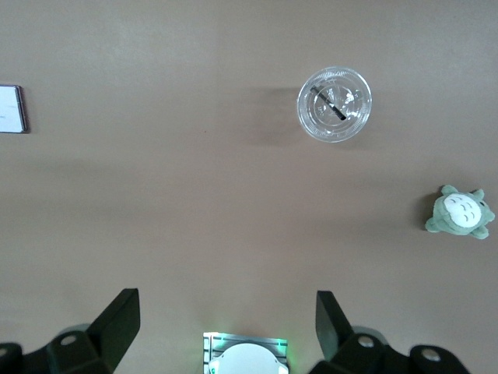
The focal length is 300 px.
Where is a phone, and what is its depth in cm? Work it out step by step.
Pixel: (12, 109)
Endpoints: (14, 85), (14, 132)
Apparent span = 132 - 85 = 47 px
Physical span ~ 8.9 cm
Depth = focal length * physical span / apparent span = 300 * 8.9 / 47 = 56.8 cm
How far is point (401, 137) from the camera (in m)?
0.543
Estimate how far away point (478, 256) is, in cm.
60.2
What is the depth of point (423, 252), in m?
0.607
